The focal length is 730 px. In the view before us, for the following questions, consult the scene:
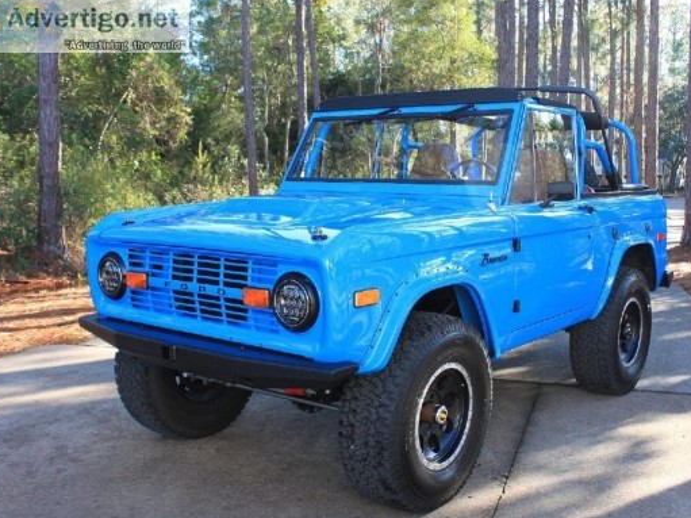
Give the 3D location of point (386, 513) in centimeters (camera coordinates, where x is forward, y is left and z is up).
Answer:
(346, -19, -121)

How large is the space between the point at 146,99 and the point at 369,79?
17073 mm

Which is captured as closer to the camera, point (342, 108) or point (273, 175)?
point (342, 108)

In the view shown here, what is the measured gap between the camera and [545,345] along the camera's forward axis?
674 centimetres

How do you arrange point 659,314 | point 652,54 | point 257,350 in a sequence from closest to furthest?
point 257,350, point 659,314, point 652,54

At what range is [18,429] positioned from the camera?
467 centimetres

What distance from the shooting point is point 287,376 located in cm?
301

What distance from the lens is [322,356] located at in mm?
3022

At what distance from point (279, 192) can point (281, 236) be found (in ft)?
6.29

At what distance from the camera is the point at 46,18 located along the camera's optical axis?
433 inches

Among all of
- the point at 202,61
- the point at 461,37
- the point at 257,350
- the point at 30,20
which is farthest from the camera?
the point at 461,37

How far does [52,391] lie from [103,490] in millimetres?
1939

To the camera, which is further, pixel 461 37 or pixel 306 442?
pixel 461 37

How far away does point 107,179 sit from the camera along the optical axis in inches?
559

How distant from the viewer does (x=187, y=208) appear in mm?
4237

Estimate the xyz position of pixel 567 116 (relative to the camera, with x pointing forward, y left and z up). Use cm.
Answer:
(487, -150, 96)

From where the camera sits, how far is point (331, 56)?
117ft

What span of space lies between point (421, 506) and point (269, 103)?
30.5 m

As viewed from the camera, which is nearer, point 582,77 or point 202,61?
point 202,61

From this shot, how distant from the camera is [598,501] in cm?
353

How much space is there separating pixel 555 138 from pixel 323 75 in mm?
31473

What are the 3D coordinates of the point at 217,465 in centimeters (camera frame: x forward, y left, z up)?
(407, 72, -116)

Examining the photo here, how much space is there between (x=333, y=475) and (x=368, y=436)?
0.87 m
